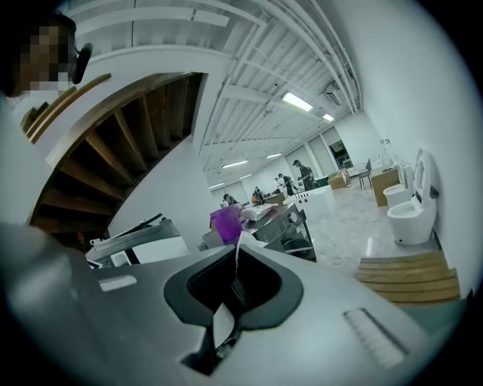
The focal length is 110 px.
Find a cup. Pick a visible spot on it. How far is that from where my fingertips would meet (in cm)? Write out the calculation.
Where the fingertips would meet: pixel (232, 243), depth ~ 10.7 cm
Cup: pixel (226, 224), depth ~ 59.9 cm
Ahead = object depth - fingertip depth = 59.9 - 10.7 = 49.2 cm
Right of the fingertips ~ -6.8 cm
Down from the fingertips ~ 13.4 cm
Total distance = sqrt(ahead**2 + right**2 + down**2) = sqrt(49.2**2 + (-6.8)**2 + 13.4**2) = 51.4 cm
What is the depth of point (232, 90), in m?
1.34
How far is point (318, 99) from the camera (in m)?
2.12
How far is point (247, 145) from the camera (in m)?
3.67
